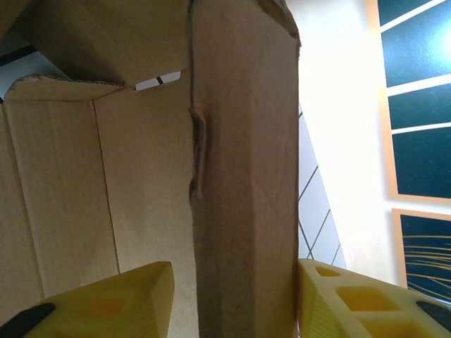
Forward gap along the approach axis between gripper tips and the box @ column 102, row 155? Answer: Approx. 9.9 cm
